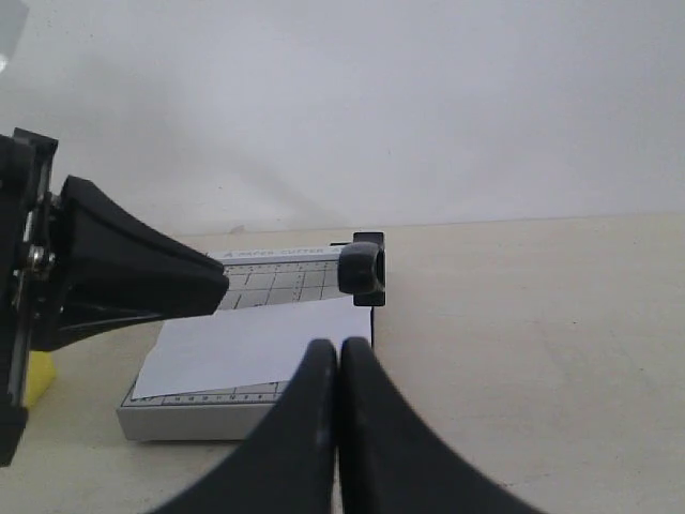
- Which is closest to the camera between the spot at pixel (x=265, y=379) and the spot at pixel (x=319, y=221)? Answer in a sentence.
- I'd say the spot at pixel (x=265, y=379).
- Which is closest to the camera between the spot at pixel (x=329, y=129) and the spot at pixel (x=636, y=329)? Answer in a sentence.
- I'd say the spot at pixel (x=636, y=329).
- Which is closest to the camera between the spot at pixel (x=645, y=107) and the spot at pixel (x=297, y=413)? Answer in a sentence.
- I'd say the spot at pixel (x=297, y=413).
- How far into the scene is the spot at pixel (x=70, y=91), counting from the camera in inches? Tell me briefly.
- 25.6 inches from the camera.
